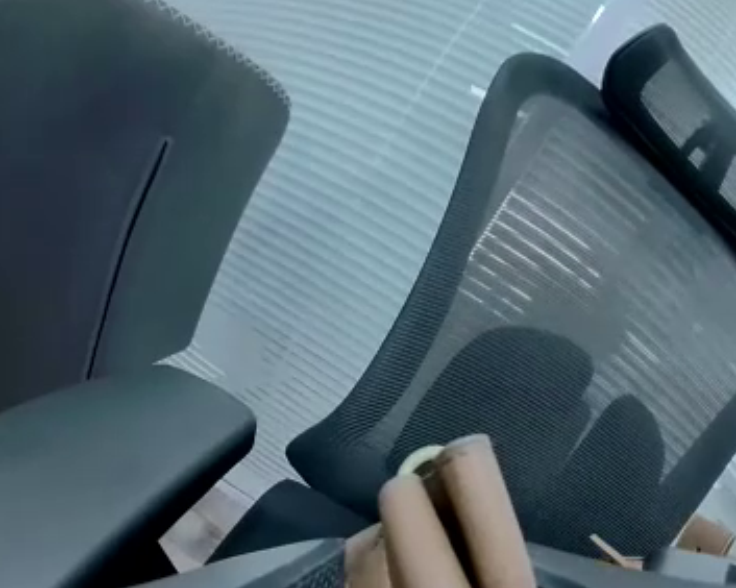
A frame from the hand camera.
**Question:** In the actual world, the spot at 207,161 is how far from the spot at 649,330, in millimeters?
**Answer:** 465 millimeters

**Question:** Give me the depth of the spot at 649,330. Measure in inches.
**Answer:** 10.1 inches

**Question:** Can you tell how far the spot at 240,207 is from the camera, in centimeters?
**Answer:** 38.2 centimeters

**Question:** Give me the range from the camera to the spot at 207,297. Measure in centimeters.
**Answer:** 45.0 centimeters

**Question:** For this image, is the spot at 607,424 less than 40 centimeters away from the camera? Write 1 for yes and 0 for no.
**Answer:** 1

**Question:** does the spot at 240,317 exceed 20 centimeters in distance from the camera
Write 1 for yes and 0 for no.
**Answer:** 1

